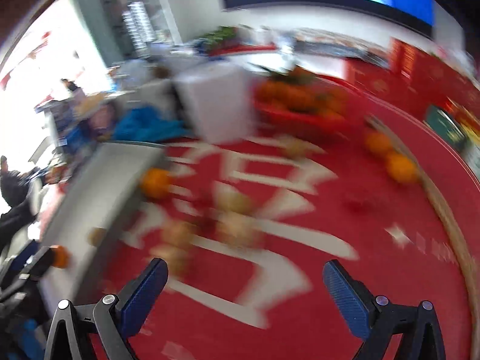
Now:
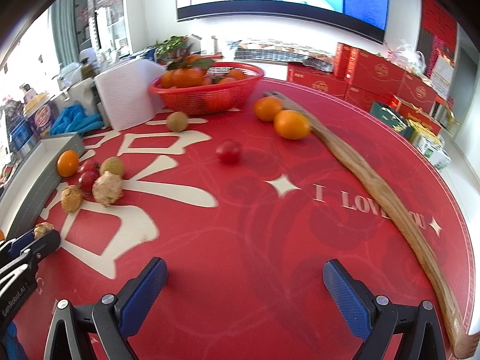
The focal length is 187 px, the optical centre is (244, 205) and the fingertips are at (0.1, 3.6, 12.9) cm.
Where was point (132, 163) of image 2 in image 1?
[250, 194]
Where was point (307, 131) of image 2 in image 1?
[414, 176]
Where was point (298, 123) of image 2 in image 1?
[410, 169]
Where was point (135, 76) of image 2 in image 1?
[231, 85]
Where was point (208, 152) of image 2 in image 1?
[334, 192]
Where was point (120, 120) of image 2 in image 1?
[215, 132]
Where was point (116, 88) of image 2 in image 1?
[210, 98]
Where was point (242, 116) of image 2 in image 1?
[351, 146]
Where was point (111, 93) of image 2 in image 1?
[205, 103]
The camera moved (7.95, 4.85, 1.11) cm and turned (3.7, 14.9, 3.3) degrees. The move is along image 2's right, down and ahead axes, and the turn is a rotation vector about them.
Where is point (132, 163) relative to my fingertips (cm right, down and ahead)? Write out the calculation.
Match in image 1: (250, 194)
Lens distortion: too large to triangulate
Depth ≈ 17.4 cm
Right of the camera ≈ -12.2 cm
Down from the camera ≈ -4.7 cm
From the fingertips = (right, down, depth) - fingertips = (-12.2, -4.7, 17.4) - (0.1, 3.6, 12.9) = (-12.3, -8.3, 4.5) cm
Between the fingers? no
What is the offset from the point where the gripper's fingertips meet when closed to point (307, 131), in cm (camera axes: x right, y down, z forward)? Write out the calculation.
Match in image 1: (414, 176)
Lens distortion: noticeable, but triangulation still works here
Without the rotation = (414, 176) rotated by (-3.7, -14.9, -3.3) degrees = (339, 185)
Disparity in y = 185 - 131 = 54 px
Pixels from centre = 185 - 205 = -20 px
Depth = (focal length · move down - pixels from centre · move ahead) / disparity = (187 · 4.85 - (-20) · 1.11) / 54 = (906.95 - (-22.2)) / 54 = 929.15 / 54 = 17.2 cm
Right of the camera ≈ 6.4 cm
Down from the camera ≈ -7.6 cm
From the fingertips = (right, down, depth) - fingertips = (6.4, -7.6, 17.2) - (0.1, 3.6, 12.9) = (6.3, -11.2, 4.3) cm
Between the fingers? no
